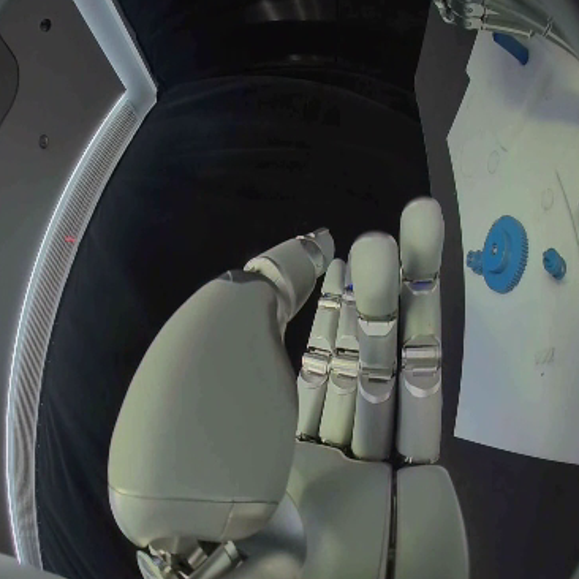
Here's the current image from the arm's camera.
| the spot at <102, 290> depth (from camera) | 739mm |
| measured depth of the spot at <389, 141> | 676mm |
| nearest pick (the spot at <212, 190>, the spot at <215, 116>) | the spot at <212, 190> |
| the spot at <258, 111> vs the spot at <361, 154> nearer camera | the spot at <361, 154> |
